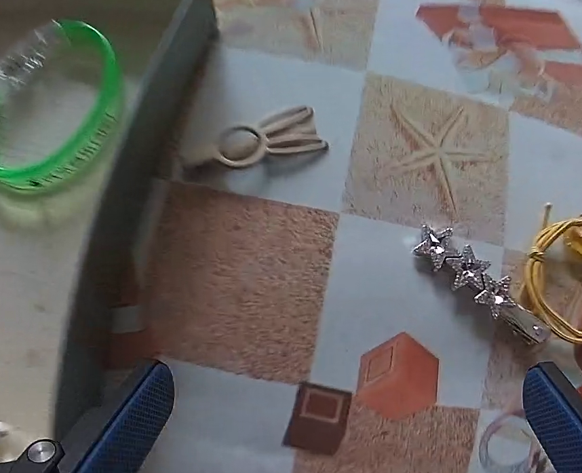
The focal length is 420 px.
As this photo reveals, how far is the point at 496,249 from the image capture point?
0.149 meters

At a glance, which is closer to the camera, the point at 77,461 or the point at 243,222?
the point at 77,461

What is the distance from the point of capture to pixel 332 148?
0.157 m

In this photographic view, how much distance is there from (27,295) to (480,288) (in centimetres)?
17.6

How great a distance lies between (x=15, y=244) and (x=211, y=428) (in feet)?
0.352

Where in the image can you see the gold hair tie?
(566, 282)

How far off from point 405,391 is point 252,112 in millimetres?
121

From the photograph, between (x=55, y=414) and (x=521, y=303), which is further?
(x=521, y=303)

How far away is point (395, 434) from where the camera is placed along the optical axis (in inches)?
5.32

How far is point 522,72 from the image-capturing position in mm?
166

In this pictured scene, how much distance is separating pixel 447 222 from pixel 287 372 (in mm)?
82

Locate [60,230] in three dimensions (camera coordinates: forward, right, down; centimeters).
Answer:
(14.8, -9.2, -0.3)

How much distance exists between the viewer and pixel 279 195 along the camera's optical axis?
15.3 cm

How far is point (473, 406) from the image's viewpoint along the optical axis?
0.136 meters

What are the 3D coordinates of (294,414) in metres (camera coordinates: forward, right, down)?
(0.137, 0.000, 0.062)

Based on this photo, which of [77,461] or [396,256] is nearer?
[77,461]

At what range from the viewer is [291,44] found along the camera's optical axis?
0.168 m

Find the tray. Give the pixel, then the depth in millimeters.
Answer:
[180,49], 139 millimeters

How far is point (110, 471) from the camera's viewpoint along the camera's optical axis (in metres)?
0.074
